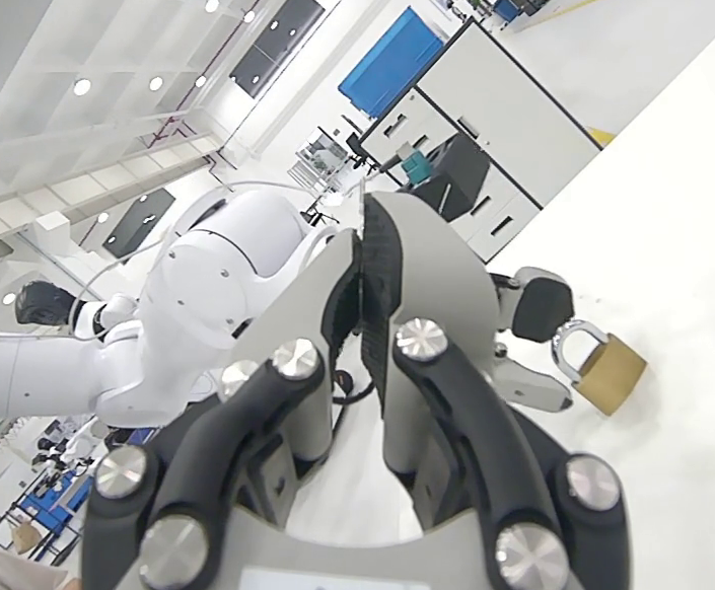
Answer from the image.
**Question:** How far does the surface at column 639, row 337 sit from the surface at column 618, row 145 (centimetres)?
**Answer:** 29.9 cm

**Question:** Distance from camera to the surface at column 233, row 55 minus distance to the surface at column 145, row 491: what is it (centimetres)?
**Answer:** 519.1 cm

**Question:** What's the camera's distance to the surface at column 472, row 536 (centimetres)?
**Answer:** 6.6 cm

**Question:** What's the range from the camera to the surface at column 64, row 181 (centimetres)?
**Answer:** 515.2 cm

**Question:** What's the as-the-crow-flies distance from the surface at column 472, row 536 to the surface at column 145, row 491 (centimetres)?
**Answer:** 4.6 cm

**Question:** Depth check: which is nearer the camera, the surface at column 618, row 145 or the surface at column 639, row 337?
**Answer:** The surface at column 639, row 337

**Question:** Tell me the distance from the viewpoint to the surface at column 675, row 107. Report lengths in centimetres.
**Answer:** 49.4 cm

